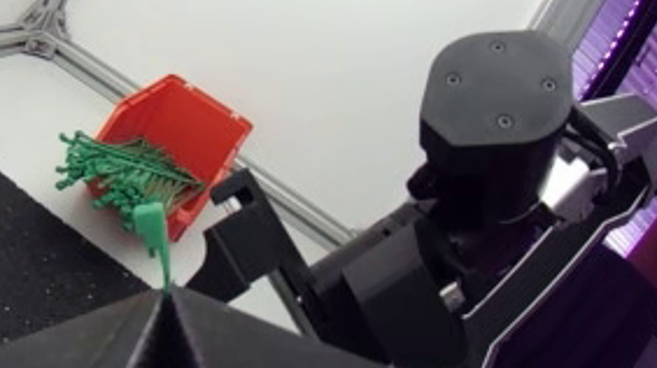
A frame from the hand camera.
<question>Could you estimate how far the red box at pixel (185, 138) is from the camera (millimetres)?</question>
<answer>741 millimetres</answer>
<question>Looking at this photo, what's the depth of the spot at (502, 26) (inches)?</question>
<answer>30.9 inches</answer>
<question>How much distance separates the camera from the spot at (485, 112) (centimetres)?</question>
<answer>18.6 centimetres</answer>
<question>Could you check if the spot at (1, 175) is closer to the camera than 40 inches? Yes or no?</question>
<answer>yes</answer>
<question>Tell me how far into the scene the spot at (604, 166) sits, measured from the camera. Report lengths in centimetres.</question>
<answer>23.7 centimetres</answer>
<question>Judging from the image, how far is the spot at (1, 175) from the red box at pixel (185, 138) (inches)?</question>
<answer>11.7 inches</answer>
